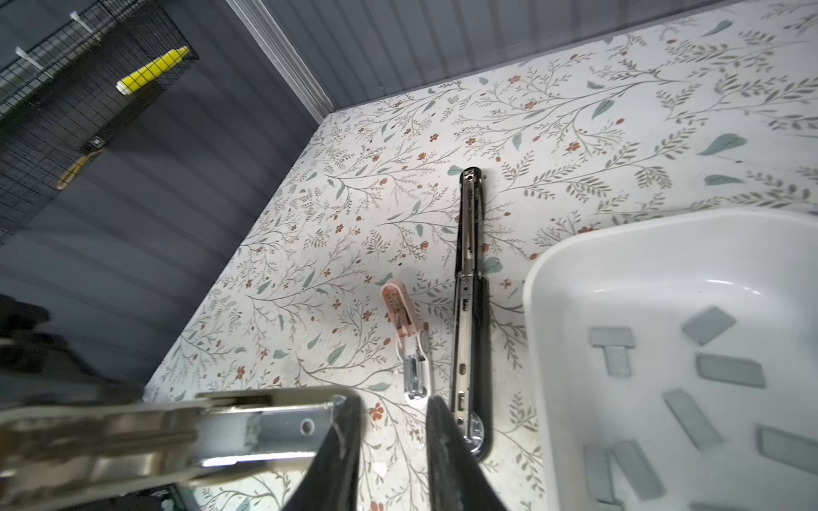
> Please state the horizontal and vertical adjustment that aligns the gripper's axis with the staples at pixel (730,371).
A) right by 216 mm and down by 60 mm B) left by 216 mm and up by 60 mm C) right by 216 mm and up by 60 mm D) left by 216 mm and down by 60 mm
A
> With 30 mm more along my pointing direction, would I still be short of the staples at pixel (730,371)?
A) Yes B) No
A
